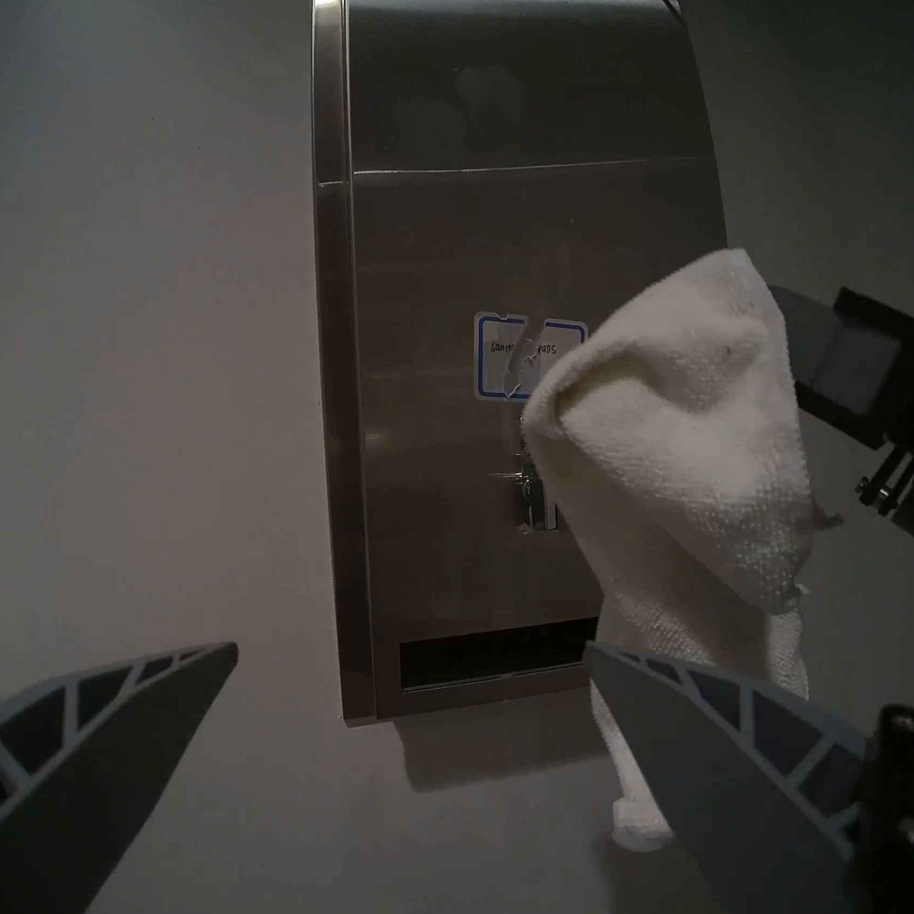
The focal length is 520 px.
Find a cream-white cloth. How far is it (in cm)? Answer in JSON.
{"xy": [665, 437], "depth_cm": 15.4}
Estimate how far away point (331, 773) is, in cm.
38.8
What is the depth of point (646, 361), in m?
0.16
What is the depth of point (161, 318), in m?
0.34
